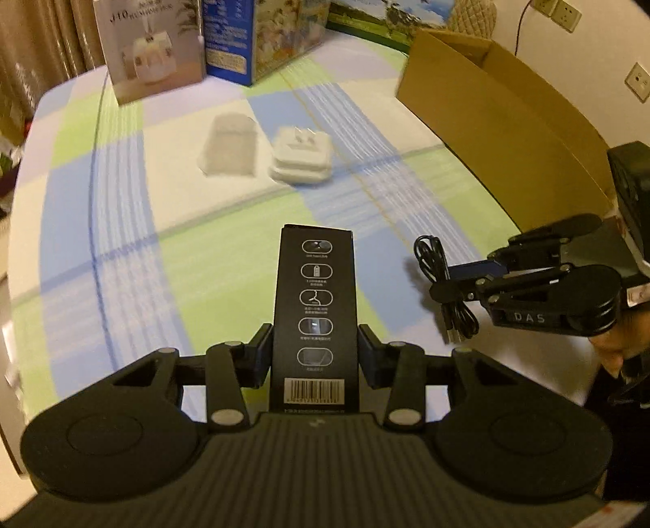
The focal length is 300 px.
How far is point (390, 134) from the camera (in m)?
0.37
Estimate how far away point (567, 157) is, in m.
0.22
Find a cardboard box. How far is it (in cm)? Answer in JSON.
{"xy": [536, 152], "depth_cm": 25.9}
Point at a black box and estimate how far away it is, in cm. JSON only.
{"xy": [315, 369], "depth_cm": 12.1}
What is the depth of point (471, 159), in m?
0.35
